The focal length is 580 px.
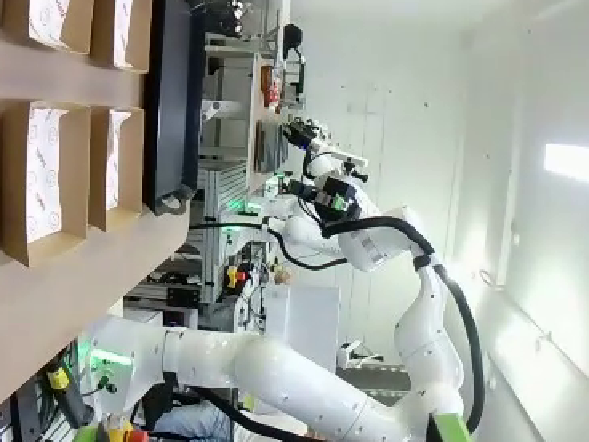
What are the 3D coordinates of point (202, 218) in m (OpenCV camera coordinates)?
(-0.422, -0.012, 2.638)

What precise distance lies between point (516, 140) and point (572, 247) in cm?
137.4

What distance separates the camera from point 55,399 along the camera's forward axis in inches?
34.17

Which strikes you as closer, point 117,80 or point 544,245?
point 117,80

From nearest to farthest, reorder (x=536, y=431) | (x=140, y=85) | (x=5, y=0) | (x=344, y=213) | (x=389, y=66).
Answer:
(x=5, y=0) < (x=140, y=85) < (x=344, y=213) < (x=536, y=431) < (x=389, y=66)

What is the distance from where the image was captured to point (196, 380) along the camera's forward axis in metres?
1.065

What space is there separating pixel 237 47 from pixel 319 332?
5.727 ft

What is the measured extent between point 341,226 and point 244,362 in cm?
31.3

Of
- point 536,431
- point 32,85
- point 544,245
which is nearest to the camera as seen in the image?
point 32,85

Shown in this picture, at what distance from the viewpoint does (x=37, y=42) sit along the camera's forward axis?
49.2cm

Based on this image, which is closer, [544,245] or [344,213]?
[344,213]

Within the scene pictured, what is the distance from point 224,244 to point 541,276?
7.772 feet

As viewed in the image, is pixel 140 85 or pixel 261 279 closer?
pixel 140 85

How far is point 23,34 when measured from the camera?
45.2 centimetres

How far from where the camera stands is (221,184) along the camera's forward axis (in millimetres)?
2854

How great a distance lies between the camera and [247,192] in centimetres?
314.9

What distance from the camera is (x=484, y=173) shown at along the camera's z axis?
4878 millimetres

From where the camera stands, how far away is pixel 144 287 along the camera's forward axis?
2.652 meters

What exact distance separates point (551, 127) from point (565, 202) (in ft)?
2.057

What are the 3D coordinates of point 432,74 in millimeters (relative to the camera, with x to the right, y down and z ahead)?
(1211, -1276, 4852)

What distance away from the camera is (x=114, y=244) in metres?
0.752

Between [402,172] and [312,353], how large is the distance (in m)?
2.591

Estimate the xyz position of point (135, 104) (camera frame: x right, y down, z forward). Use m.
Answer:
(-0.226, -0.167, 0.795)
